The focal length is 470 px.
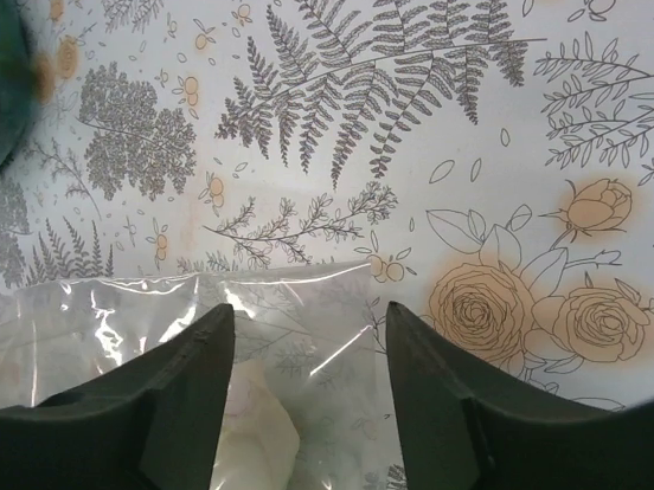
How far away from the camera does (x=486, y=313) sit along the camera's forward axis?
0.590 feet

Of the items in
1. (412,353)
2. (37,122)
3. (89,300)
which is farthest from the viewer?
(37,122)

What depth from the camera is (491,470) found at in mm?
63

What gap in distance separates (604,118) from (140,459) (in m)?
0.163

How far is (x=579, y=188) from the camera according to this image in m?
0.158

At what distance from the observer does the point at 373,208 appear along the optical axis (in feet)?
0.666

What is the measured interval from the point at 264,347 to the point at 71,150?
8.73 inches

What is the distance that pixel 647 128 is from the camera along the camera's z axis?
0.481 feet

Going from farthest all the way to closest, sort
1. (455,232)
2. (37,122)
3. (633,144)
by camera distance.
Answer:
1. (37,122)
2. (455,232)
3. (633,144)

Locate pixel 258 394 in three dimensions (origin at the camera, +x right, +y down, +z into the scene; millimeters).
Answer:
(-33, 72, 222)

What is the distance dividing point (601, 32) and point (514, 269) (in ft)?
0.269

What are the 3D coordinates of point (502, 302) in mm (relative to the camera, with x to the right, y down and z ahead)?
(66, 22, 176)

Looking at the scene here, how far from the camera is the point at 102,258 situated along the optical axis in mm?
331

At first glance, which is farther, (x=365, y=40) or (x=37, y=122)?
(x=37, y=122)

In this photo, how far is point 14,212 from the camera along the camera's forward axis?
0.406 meters

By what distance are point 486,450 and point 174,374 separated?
0.057 metres

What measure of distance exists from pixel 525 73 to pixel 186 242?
0.198 m

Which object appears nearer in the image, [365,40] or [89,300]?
[365,40]

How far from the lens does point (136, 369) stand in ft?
0.294

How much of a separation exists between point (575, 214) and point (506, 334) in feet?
0.164

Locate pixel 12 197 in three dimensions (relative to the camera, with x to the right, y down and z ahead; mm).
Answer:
(-282, -43, 406)

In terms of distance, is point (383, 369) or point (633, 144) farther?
point (383, 369)

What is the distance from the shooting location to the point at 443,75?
18.1 cm
